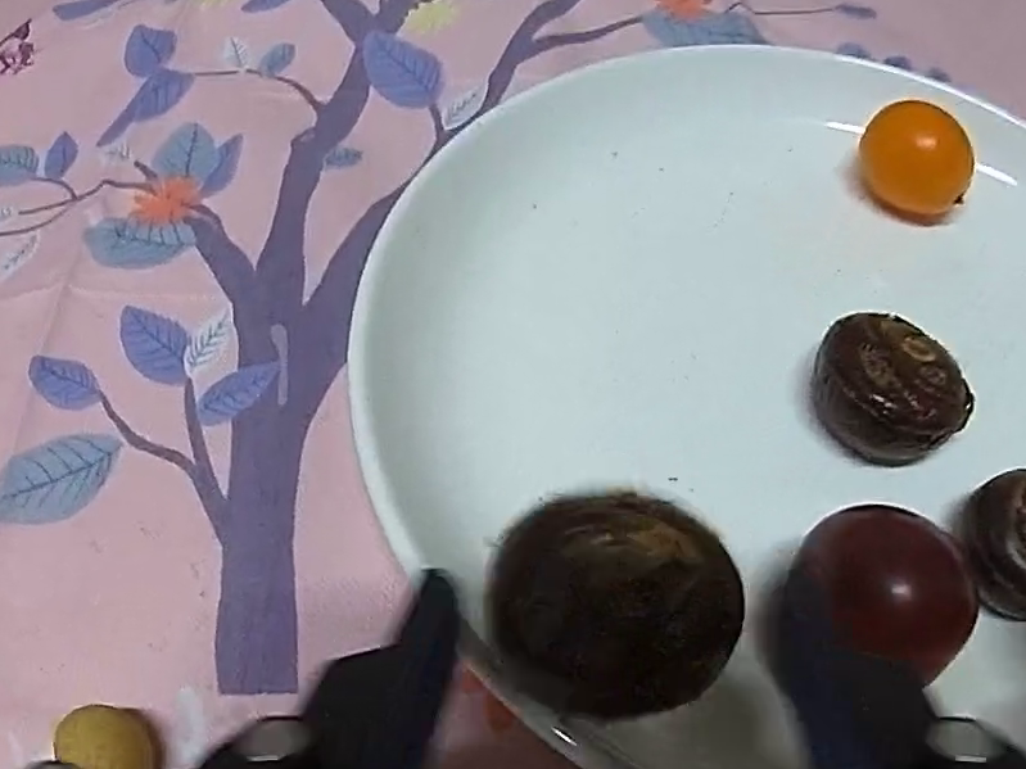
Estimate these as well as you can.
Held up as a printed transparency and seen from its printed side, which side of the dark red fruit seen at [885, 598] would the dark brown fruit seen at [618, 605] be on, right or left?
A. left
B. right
A. left

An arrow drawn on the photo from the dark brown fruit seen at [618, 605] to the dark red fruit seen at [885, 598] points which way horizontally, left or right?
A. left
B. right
B. right

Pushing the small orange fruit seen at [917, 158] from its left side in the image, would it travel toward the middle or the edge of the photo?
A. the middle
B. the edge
B. the edge

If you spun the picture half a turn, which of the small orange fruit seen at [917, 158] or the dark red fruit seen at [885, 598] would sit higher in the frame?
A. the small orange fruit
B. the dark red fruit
B. the dark red fruit

